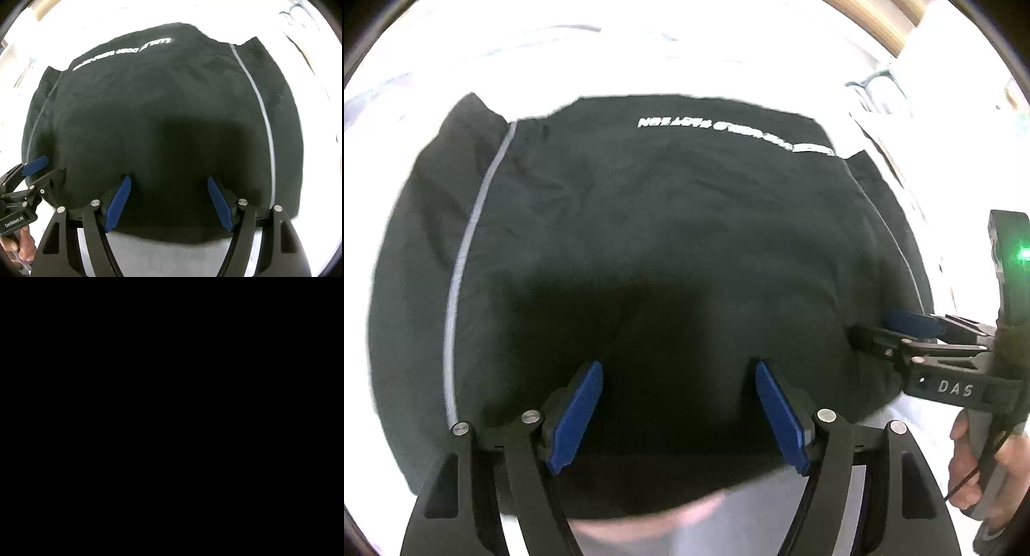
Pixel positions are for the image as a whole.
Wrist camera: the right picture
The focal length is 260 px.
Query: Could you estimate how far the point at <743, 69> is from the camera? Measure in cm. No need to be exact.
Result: It's about 40 centimeters away.
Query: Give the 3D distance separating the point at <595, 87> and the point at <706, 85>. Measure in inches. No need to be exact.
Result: They're about 7 inches apart.
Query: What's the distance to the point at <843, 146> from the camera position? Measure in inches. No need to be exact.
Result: 15 inches.
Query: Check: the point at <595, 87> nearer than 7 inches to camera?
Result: No
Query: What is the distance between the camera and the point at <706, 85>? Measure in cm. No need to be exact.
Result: It's about 35 centimeters away.
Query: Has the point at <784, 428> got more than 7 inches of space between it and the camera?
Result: No
